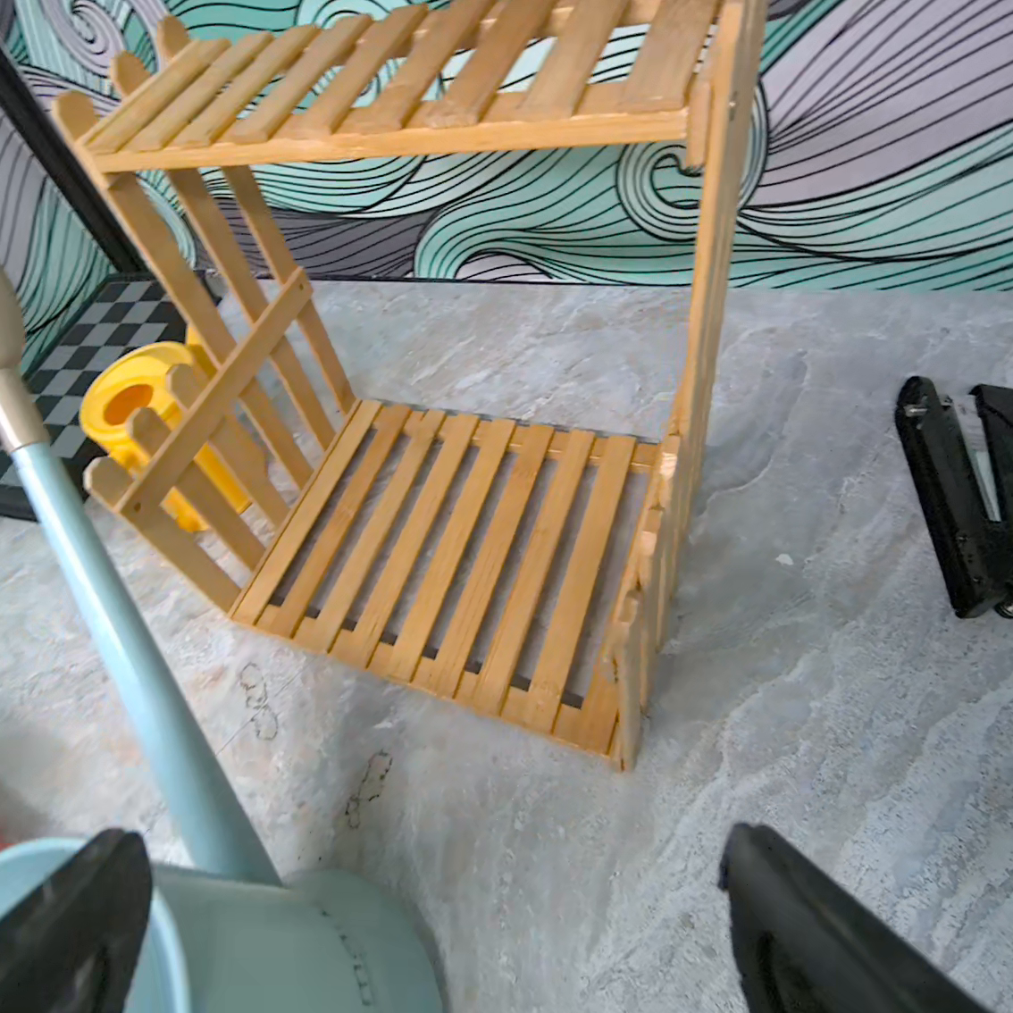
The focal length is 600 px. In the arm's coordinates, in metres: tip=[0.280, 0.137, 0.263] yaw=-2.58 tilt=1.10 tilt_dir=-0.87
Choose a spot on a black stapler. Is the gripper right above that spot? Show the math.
Black stapler: pixel (982, 497)
Spot straight below the gripper: (558, 940)
Error right in the image ≈ 0.262 m
Error up in the image ≈ 0.195 m
Image right, in the arm's axes = (cos(yaw), sin(yaw)) = (cos(-2.58), sin(-2.58)) = (-0.846, -0.533)
Image up, in the arm's axes = (-sin(yaw), cos(yaw)) = (0.533, -0.846)
Move = error right * image right + error up * image up = 0.262 * (-0.846, -0.533) + 0.195 * (0.533, -0.846) = (-0.118, -0.305) m
Goal = tip + move = (0.280, 0.137) + (-0.118, -0.305) = (0.162, -0.168) m
Distance to move = sqrt((-0.118)^2 + (-0.305)^2) = 0.327 m
Lined up (within 0.02 m)? 0.327 >= 0.02, so no
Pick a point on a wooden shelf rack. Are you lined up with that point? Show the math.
Wooden shelf rack: pixel (422, 549)
Spot straight below the gripper: (558, 940)
Error right in the image ≈ -0.072 m
Error up in the image ≈ 0.222 m
Image right, in the arm's axes = (cos(yaw), sin(yaw)) = (cos(-2.58), sin(-2.58)) = (-0.846, -0.533)
Image up, in the arm's axes = (-sin(yaw), cos(yaw)) = (0.533, -0.846)
Move = error right * image right + error up * image up = -0.072 * (-0.846, -0.533) + 0.222 * (0.533, -0.846) = (0.179, -0.149) m
Goal = tip + move = (0.280, 0.137) + (0.179, -0.149) = (0.459, -0.012) m
Distance to move = sqrt(0.179^2 + (-0.149)^2) = 0.233 m
Lined up (within 0.02 m)? 0.233 >= 0.02, so no
